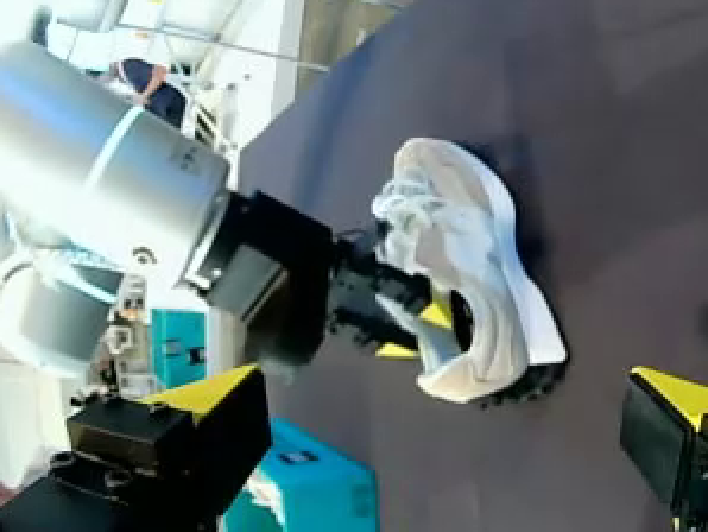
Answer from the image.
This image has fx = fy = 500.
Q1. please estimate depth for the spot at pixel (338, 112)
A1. That's 800 mm.

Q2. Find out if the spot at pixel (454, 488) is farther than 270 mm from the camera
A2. yes

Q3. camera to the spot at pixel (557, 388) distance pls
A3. Depth: 412 mm.

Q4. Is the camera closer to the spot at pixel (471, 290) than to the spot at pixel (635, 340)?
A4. no

